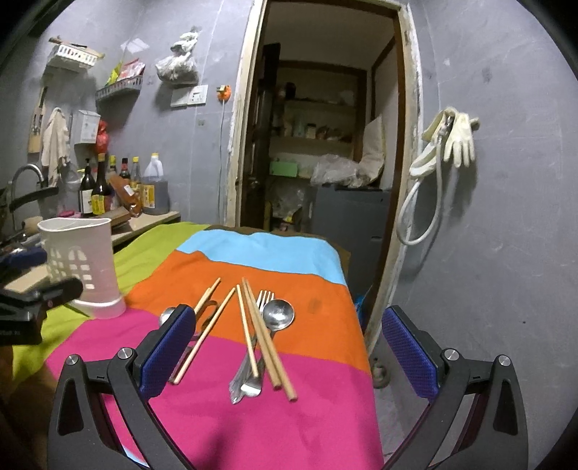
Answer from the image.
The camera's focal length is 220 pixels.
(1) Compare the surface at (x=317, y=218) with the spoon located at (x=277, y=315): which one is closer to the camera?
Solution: the spoon located at (x=277, y=315)
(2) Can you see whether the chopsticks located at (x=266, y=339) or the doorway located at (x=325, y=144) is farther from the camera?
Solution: the doorway
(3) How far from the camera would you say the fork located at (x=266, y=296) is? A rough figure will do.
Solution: 32 centimetres
